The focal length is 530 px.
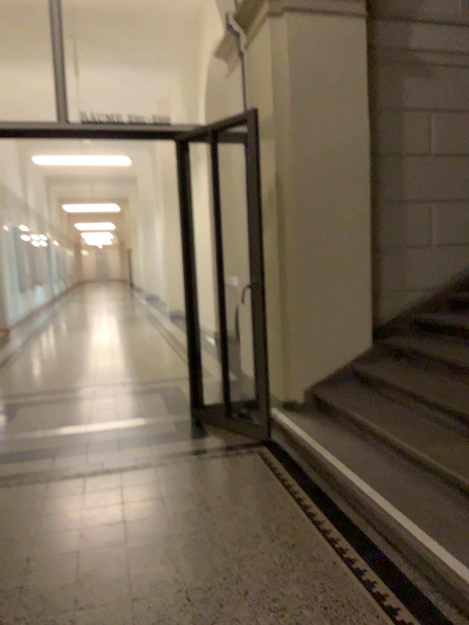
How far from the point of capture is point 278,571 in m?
2.02

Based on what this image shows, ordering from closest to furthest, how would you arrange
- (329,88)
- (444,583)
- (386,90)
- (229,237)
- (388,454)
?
(444,583) < (388,454) < (329,88) < (386,90) < (229,237)

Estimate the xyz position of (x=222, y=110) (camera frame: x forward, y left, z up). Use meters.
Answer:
(4.68, 0.12, 1.78)

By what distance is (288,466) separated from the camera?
3.02 metres

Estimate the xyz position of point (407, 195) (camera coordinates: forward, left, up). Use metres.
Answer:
(4.07, -1.33, 0.89)

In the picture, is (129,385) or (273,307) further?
(129,385)

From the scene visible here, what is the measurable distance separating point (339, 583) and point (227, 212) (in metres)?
3.43

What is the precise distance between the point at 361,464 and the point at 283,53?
8.53 feet

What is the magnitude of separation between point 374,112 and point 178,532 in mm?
3219

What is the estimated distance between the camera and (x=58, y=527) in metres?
2.43

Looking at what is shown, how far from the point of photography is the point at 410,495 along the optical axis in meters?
2.29

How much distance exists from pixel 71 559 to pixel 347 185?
276 centimetres

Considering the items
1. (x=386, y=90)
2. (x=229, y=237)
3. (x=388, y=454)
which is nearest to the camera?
(x=388, y=454)

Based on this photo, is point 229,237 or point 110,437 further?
point 229,237

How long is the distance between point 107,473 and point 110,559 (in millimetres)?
891

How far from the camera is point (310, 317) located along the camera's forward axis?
11.9ft

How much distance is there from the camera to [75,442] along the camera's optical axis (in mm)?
3562

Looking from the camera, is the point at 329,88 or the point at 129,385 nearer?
the point at 329,88

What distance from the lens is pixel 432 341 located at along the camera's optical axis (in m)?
3.58

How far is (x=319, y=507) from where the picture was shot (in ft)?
8.21

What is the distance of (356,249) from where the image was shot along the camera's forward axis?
3.65 meters

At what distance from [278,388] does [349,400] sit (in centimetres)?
78

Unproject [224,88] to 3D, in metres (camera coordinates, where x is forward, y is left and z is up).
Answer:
(4.50, 0.09, 1.90)
